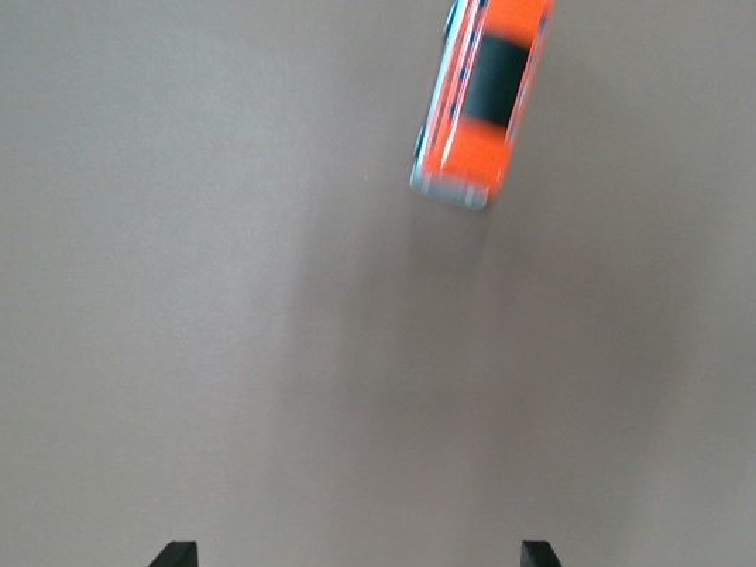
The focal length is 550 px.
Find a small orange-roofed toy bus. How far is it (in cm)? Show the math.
Position in the image: (492, 35)
Endpoints: (436, 84), (524, 107)
Size in pixels = √((524 - 436)² + (107 - 84)²) = 91 px
True size ≈ 3.9 cm
Distance from the camera = focal length · true size / size in pixels = 550 · 3.9 / 91 = 23.6 cm
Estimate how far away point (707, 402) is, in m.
0.402
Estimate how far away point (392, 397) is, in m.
0.370
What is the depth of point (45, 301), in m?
0.329
